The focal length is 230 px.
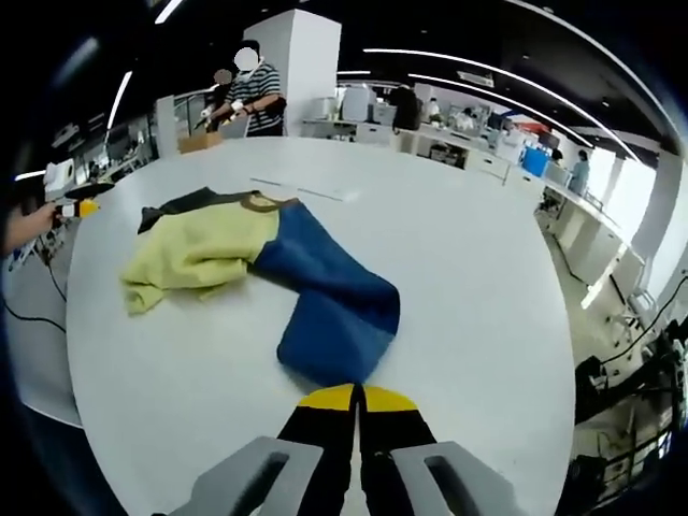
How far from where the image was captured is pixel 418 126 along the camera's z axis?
192.0cm

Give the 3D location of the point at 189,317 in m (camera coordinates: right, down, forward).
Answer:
(-0.182, 0.042, 0.205)

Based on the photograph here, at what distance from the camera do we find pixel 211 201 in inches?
16.05

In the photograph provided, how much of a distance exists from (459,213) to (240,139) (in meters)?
1.306

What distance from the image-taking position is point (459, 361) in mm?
197

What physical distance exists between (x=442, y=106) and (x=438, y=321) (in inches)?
236.35

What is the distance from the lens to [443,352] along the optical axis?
20.5 centimetres

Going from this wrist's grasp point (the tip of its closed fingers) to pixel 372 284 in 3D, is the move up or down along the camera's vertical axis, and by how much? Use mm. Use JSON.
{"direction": "up", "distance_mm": 50}

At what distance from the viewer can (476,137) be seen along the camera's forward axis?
4036mm

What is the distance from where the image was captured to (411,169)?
63.4 cm

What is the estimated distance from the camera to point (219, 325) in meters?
0.204

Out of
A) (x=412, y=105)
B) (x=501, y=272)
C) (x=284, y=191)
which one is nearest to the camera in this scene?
(x=501, y=272)

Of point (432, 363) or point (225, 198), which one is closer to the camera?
point (432, 363)

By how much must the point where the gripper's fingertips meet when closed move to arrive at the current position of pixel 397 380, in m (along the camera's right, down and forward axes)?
(0.027, 0.032, 0.055)

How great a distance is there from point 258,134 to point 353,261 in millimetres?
1571

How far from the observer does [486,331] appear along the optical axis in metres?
0.224

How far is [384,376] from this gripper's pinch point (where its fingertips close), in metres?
0.066

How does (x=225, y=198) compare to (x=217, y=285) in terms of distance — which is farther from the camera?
(x=225, y=198)

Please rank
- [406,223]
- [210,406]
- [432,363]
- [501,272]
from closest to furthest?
[210,406]
[432,363]
[501,272]
[406,223]

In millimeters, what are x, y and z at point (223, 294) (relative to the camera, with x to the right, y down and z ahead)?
(-152, 17, 236)

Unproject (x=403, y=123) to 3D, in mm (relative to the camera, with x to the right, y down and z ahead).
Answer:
(503, -1560, 1847)

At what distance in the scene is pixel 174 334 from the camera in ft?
0.604

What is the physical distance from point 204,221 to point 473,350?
1.438ft

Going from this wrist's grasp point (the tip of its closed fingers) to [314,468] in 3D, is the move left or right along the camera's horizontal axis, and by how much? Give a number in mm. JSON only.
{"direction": "left", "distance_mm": 22}

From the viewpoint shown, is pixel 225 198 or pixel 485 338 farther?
pixel 225 198

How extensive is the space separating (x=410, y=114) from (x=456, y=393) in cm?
240.7

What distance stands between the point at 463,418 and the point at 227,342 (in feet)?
0.740
